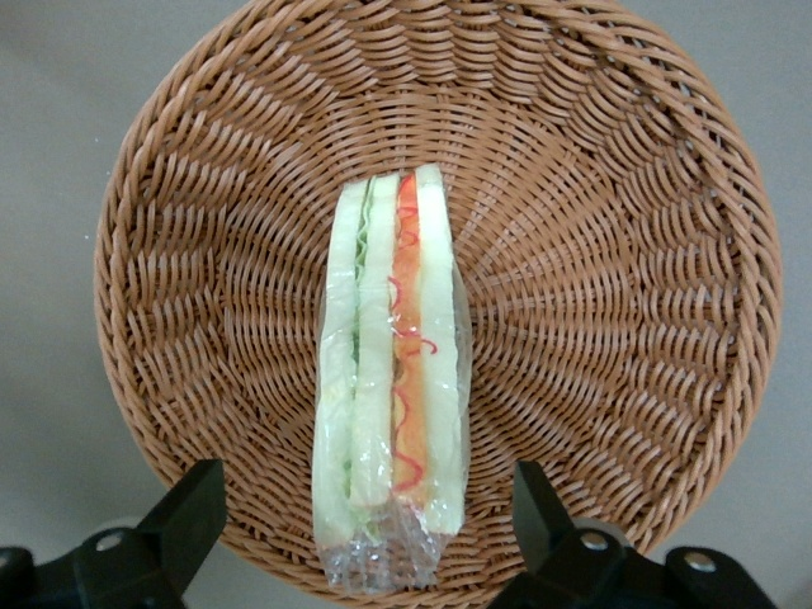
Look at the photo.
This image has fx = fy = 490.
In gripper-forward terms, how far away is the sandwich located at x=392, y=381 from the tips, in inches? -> 0.3 inches.
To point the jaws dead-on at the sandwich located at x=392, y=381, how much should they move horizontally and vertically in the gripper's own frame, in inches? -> 0.3 inches right, 1.1 inches up.
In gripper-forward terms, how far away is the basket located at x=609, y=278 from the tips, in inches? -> 3.3 inches.
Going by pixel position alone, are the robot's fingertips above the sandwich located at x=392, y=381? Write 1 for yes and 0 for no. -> 0.
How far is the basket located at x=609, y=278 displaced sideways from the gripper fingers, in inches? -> 4.3 inches right.
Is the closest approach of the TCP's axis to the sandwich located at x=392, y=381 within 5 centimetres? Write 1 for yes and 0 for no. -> 1
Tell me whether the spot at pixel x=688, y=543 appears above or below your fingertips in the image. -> Below.
